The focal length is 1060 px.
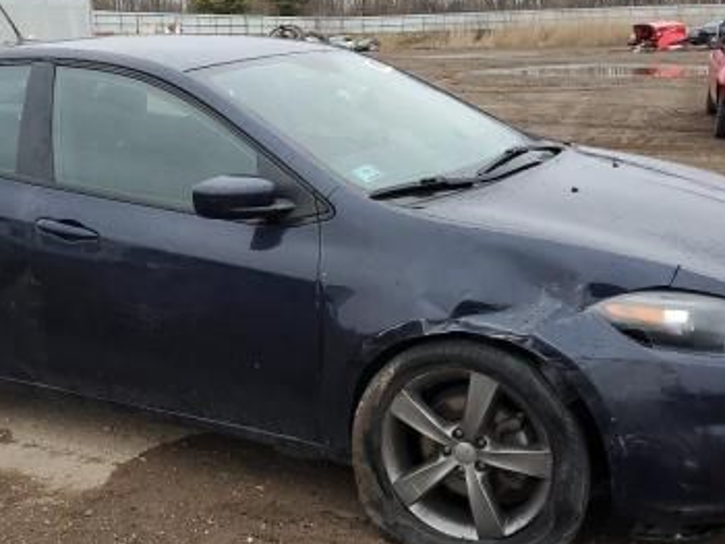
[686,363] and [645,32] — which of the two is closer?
[686,363]

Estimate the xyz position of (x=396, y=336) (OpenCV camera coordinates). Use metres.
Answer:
(0.10, 0.19, 3.13)

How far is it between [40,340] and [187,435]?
0.74 m

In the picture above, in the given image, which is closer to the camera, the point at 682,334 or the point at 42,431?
the point at 682,334

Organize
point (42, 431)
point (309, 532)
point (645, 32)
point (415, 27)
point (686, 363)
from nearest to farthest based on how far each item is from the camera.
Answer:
point (686, 363), point (309, 532), point (42, 431), point (645, 32), point (415, 27)

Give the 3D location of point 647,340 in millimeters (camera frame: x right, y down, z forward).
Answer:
(773, 187, 2918)

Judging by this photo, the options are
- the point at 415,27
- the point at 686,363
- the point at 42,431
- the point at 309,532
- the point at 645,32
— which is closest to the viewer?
the point at 686,363

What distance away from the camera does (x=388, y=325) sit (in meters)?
3.14

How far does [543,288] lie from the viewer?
3014mm

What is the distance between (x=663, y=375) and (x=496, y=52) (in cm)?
4614

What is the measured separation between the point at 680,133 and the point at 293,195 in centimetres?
1216

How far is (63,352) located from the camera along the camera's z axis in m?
3.75

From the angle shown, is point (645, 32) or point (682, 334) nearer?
point (682, 334)

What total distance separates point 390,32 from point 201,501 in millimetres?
63083

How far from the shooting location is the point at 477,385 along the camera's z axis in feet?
10.1

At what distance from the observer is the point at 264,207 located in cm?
326

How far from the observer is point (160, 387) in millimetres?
3606

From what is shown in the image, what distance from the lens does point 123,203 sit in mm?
3589

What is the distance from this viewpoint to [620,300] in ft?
9.72

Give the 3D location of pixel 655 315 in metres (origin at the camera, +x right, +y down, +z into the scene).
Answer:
(0.80, 0.12, 2.93)

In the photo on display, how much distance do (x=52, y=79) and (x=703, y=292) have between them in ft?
7.82

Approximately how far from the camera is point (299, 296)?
3.27 meters

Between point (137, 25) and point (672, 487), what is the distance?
52.0 metres
